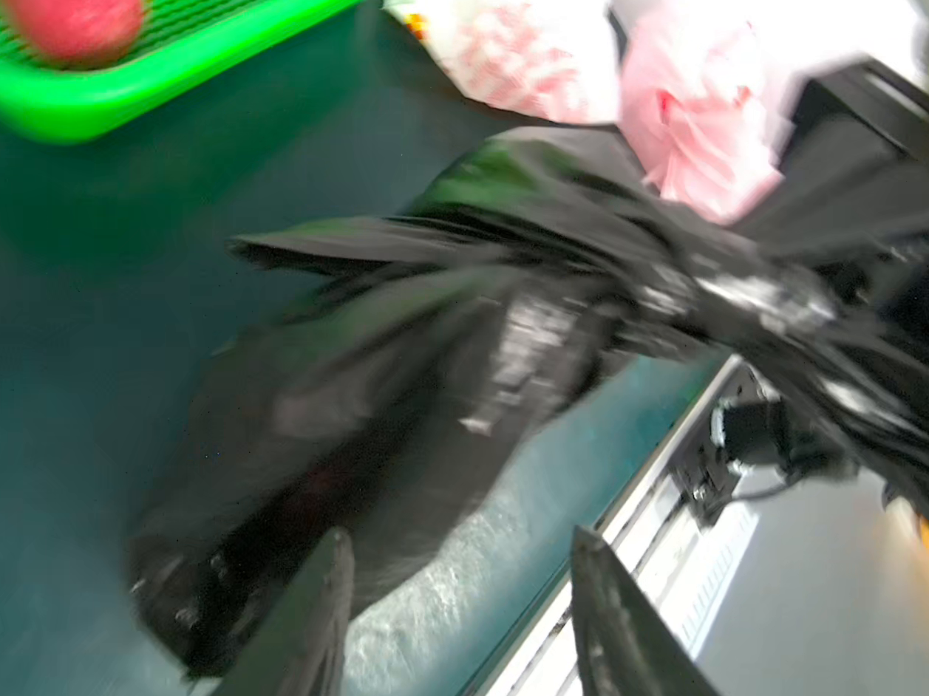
The lateral shift required before the jaws line up with the white bag at (504, 3) is 3.4 centimetres to the right.
To be level with the white bag at (504, 3), the gripper must still advance 42.9 centimetres.
In the gripper frame, the white bag at (504, 3)'s up/down displacement from the approach line is 9.6 centimetres up.
